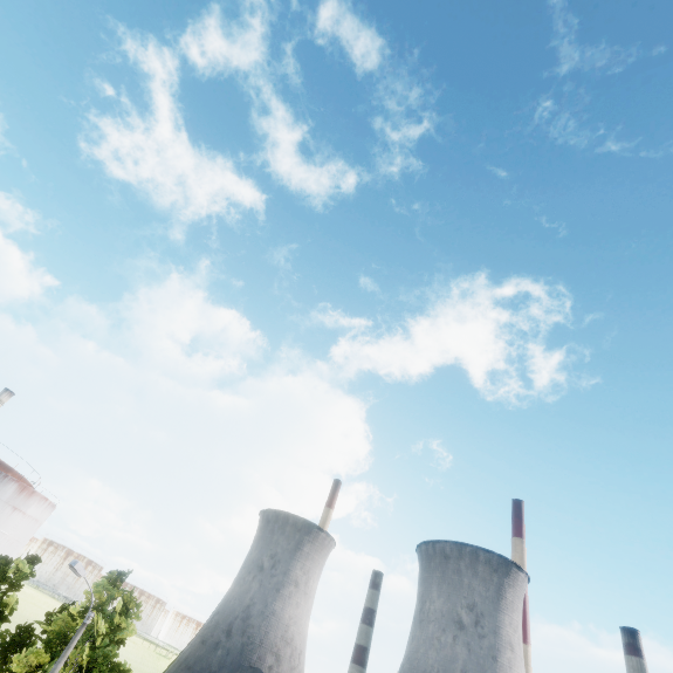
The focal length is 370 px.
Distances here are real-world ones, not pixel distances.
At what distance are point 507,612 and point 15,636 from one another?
278ft

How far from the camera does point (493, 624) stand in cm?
7340

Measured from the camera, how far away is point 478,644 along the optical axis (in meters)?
70.7

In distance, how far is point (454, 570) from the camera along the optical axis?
80.3 metres

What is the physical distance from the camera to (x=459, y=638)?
71638 millimetres

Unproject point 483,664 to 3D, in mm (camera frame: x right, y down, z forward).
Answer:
(26478, 59477, 68421)

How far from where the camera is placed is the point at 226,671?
78.9 meters

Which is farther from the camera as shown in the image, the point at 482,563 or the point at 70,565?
the point at 482,563

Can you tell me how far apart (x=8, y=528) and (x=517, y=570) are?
91991 mm

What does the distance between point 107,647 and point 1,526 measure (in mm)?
44782

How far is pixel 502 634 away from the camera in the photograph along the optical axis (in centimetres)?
7276

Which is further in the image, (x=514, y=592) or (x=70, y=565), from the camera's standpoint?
(x=514, y=592)

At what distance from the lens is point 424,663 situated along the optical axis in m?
70.9

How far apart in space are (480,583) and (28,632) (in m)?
80.3

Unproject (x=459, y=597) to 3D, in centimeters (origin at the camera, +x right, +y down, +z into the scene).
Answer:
(2477, 5331, 7675)

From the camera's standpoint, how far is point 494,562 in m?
80.1

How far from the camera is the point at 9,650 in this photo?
70.9 feet

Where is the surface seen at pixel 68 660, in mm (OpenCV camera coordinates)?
(-14213, 17240, 19417)

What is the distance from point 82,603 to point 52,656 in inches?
103

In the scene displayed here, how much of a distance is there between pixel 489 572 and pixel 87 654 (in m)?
81.8
